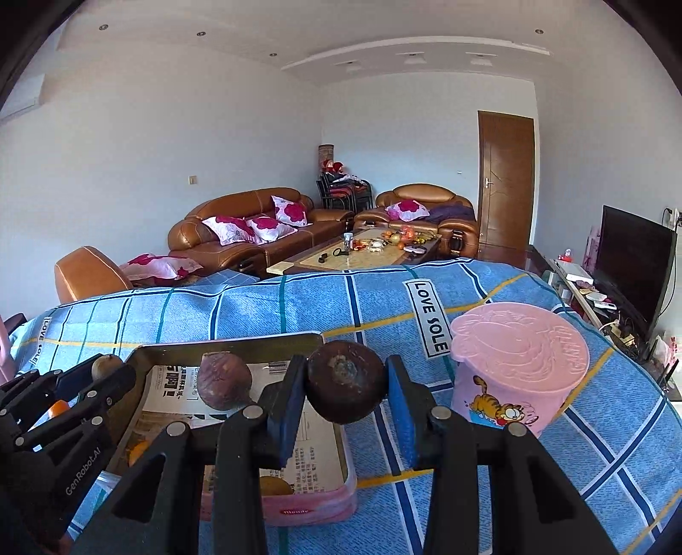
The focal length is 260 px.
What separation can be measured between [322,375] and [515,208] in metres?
4.297

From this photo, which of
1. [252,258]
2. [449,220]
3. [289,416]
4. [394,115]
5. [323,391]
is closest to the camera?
[289,416]

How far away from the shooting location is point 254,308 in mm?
278

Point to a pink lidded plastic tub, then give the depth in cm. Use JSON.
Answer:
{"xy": [518, 367], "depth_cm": 12.2}

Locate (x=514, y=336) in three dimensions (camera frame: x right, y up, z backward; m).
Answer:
(0.114, -0.028, -0.147)

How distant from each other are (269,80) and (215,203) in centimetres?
209.6

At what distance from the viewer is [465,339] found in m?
0.155

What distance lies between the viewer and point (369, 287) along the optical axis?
0.951ft

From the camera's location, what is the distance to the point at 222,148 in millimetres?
2418

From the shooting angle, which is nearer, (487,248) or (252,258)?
(252,258)

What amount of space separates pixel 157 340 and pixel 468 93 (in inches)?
178.15

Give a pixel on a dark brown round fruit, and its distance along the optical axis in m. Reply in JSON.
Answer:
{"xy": [346, 387], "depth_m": 0.100}

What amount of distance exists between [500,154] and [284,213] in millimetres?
3242

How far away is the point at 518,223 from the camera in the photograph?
3279 millimetres

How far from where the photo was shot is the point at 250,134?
2704 mm

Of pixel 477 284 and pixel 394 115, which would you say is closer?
pixel 477 284

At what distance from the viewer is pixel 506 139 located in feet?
9.375

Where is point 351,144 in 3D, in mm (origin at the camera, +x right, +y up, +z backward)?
(125, 2466, -3849)

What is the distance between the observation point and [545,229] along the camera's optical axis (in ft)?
9.099
